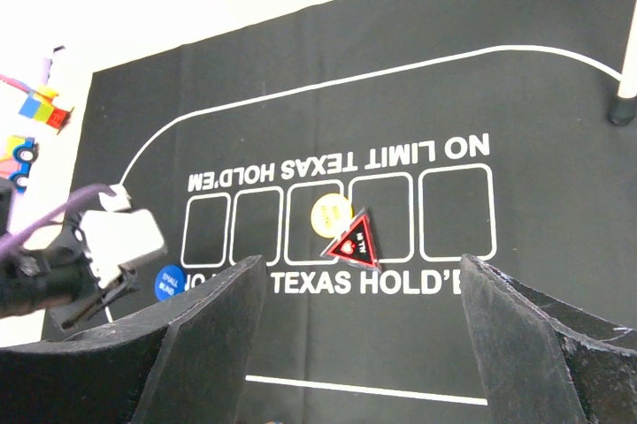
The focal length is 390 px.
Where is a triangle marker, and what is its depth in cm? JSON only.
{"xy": [349, 247], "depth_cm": 40.4}
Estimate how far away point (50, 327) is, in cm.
56.3
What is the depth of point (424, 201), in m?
0.392
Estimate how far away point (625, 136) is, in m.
0.335
